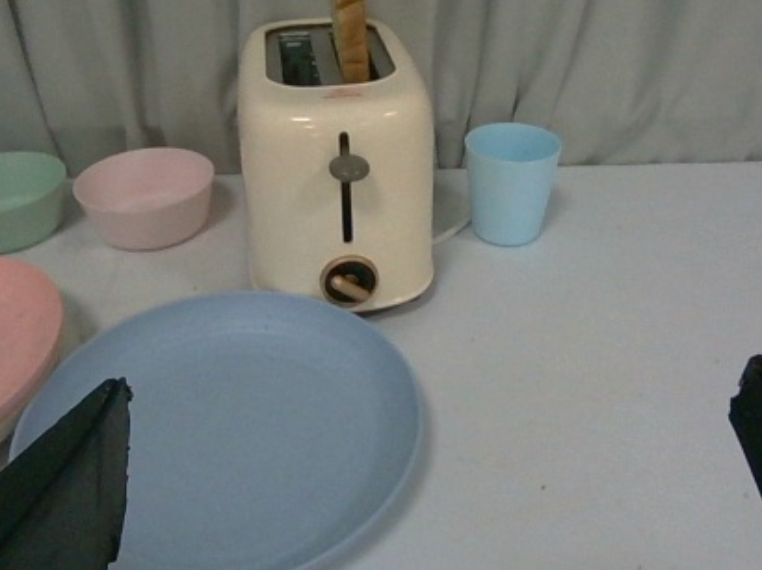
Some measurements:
1. Up or down: which image direction moves the gripper toward the blue plate @ (277, 416)?
down
2. quick one: in the image, would the blue plate @ (277, 416) go down or up to get to the cream toaster?
up
3. Horizontally in the frame, is the hand to the right or left of the blue plate @ (277, 416)?
right
4. Quick check: is the cream toaster left or right of the hand in the frame?
left
